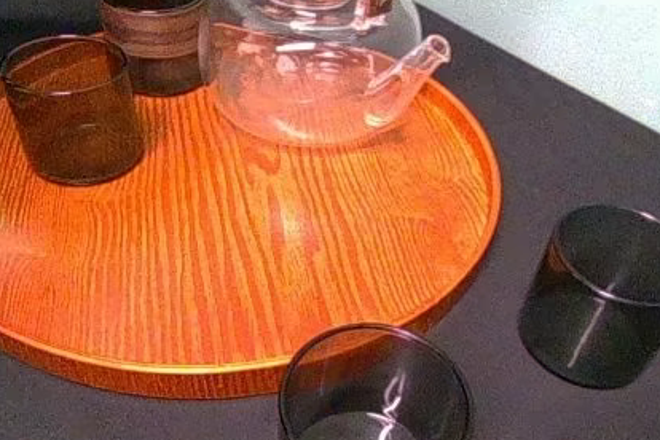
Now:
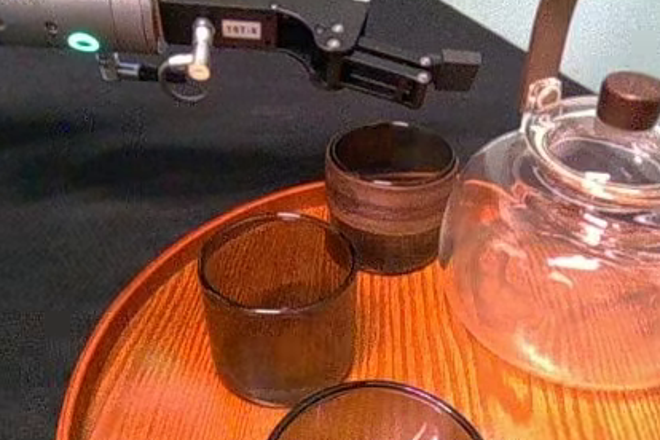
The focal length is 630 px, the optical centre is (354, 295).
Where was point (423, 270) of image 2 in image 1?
[194, 90]
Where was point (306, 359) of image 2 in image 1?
[103, 139]
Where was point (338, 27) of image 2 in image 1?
out of view
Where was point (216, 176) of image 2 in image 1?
[2, 39]
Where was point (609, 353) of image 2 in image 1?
[323, 112]
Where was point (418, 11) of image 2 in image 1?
out of view
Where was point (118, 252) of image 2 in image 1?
out of view
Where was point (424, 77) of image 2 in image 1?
out of view
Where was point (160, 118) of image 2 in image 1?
out of view
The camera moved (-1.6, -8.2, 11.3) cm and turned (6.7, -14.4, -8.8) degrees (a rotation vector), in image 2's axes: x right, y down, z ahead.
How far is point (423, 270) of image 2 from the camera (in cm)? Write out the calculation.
Same point in image 1: (194, 90)
Lens distortion: small
With the camera's turn undone = (194, 90) rotated by (-6.7, 14.4, 8.8) degrees = (383, 164)
Parallax in y = 164 - 270 = -106 px
Pixels from centre = 164 - 295 = -131 px
Depth = (focal length * move down - pixels from centre * move ahead) / parallax = (630 * (-8.2) - (-131) * 11.3) / (-106) = (-5166 - (-1480.3)) / (-106) = -3685.7 / (-106) = 34.8 cm
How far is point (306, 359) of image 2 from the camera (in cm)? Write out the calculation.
Same point in image 1: (103, 139)
Lens distortion: small
With the camera's turn undone = (103, 139) rotated by (-6.7, 14.4, 8.8) degrees = (295, 200)
Parallax in y = 200 - 359 = -159 px
Pixels from centre = 200 - 295 = -95 px
Depth = (focal length * move down - pixels from centre * move ahead) / parallax = (630 * (-8.2) - (-95) * 11.3) / (-159) = (-5166 - (-1073.5)) / (-159) = -4092.5 / (-159) = 25.7 cm
